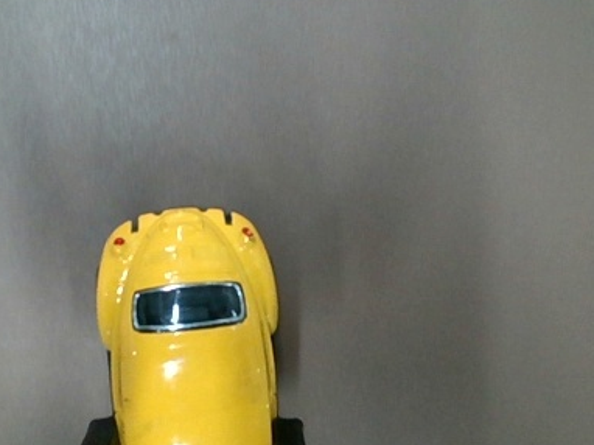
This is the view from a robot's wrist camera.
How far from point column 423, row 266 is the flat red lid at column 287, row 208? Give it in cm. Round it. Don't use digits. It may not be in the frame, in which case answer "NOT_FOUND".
NOT_FOUND
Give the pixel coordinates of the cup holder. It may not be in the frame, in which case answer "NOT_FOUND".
NOT_FOUND
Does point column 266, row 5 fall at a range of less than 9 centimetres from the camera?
No
